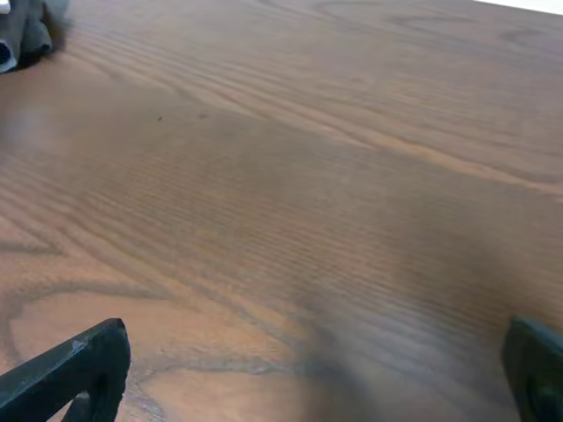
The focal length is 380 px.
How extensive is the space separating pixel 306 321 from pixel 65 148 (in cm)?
25.5

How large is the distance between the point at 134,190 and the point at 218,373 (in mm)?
158

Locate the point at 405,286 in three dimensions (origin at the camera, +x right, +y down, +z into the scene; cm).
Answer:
(7.8, 4.8, 23.3)

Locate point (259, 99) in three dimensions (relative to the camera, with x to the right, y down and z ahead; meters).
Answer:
(-0.020, -0.107, 0.367)

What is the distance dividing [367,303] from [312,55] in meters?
0.29

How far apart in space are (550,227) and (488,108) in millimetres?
140

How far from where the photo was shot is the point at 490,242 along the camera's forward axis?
24.9 cm

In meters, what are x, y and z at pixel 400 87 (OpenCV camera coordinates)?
(0.119, -0.123, 0.369)

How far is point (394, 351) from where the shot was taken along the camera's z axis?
209 millimetres

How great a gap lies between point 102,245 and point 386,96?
275mm

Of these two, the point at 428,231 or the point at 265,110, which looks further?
the point at 265,110

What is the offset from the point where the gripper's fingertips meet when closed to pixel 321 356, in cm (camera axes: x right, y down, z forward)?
(1.5, 4.7, 11.5)

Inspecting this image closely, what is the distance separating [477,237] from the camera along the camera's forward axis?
0.25 m

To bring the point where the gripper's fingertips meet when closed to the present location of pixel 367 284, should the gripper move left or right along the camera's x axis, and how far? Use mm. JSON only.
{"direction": "right", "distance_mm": 47}

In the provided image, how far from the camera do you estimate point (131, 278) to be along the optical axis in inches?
9.85

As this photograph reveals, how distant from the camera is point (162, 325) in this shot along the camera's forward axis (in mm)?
228

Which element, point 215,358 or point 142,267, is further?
point 142,267

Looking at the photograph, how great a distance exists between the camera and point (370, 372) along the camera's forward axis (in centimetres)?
20.3

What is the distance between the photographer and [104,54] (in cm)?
43.2

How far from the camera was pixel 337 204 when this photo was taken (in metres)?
0.28

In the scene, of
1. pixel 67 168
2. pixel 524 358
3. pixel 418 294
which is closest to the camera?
pixel 524 358

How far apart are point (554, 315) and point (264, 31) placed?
410mm

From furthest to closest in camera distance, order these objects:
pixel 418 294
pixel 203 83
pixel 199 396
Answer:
pixel 203 83 > pixel 418 294 > pixel 199 396

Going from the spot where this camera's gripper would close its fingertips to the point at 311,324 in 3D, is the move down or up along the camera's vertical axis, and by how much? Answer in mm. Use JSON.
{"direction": "down", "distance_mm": 32}

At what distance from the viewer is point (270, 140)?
0.33 m

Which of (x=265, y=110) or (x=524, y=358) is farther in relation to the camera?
(x=265, y=110)

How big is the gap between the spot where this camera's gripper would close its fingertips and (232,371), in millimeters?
130
